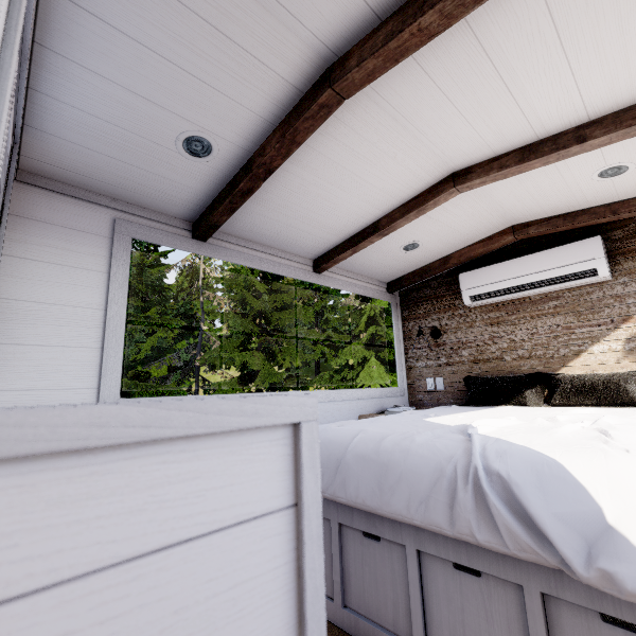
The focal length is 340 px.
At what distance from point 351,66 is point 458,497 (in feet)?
5.37

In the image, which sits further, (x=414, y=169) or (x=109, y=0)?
(x=414, y=169)

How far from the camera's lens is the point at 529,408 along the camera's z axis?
8.43 feet

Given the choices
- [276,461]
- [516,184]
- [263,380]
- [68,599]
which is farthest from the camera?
[263,380]

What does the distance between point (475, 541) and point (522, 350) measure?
97.5 inches

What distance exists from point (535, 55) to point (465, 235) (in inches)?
71.3

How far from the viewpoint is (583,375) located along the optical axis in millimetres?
2614

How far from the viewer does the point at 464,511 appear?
1.05 metres

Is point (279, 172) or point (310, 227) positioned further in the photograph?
point (310, 227)

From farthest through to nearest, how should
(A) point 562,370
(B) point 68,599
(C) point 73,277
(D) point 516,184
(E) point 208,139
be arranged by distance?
(A) point 562,370 > (D) point 516,184 > (C) point 73,277 > (E) point 208,139 > (B) point 68,599

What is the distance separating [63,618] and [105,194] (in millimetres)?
2258

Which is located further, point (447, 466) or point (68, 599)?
point (447, 466)

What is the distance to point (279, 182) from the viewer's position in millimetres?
2127

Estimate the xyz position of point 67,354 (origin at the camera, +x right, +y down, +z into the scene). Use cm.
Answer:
(-132, 19, 180)

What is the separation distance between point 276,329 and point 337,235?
12356 millimetres

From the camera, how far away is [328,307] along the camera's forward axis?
36.3m

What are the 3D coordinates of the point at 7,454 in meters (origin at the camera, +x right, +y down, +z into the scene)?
(-0.27, 0.12, 0.29)

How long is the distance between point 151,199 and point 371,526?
7.11 feet

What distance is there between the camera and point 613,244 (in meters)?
2.67

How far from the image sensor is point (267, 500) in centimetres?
47

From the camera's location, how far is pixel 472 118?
5.69 feet

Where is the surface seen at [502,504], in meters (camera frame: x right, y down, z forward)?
(0.55, 0.55, 0.99)

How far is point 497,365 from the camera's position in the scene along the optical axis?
3196mm
